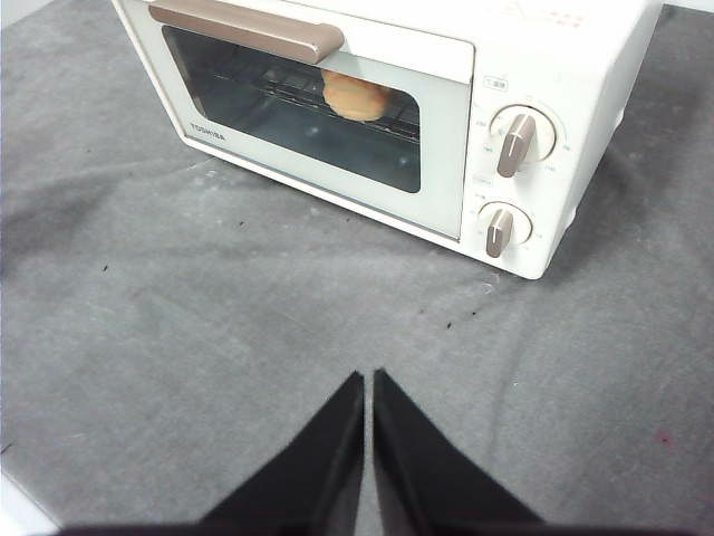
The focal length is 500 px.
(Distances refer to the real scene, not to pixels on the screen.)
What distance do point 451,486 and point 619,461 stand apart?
0.981 ft

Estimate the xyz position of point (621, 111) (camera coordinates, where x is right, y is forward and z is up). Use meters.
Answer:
(0.206, 0.407, 0.125)

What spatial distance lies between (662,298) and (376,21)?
289mm

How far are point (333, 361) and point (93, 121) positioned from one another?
42.4 centimetres

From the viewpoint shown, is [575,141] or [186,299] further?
[186,299]

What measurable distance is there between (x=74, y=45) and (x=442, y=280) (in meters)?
0.616

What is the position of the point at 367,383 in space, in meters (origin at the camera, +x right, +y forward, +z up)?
(0.001, 0.364, -0.085)

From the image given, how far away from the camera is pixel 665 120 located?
495 millimetres

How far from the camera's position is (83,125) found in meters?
0.574

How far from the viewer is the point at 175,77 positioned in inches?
17.52

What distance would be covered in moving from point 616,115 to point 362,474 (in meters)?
0.360

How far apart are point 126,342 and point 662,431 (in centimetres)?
39.1

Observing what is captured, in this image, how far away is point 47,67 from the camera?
0.655 metres

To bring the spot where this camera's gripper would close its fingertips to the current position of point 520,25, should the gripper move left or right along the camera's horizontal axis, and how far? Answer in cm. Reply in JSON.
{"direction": "right", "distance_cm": 7.5}

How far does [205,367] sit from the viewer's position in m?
0.383

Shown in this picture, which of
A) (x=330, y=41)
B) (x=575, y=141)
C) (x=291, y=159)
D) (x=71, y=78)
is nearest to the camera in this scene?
(x=575, y=141)

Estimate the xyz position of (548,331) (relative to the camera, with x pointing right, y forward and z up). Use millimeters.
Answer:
(135, 375, -48)

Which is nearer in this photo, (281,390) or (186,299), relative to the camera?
(281,390)

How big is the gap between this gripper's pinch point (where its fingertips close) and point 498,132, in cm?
20.8

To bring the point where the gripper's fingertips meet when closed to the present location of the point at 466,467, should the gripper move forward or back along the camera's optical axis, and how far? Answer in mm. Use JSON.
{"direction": "back", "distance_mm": 43}

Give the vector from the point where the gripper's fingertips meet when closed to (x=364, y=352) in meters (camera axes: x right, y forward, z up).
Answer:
(-0.002, 0.255, -0.035)

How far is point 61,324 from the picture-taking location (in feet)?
1.369

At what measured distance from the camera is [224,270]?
1.430ft

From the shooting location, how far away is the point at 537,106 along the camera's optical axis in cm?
26.1

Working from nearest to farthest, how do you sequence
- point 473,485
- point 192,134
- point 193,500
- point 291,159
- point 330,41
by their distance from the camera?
point 473,485
point 330,41
point 193,500
point 291,159
point 192,134

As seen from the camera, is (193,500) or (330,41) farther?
(193,500)

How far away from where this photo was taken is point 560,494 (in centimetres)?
31.0
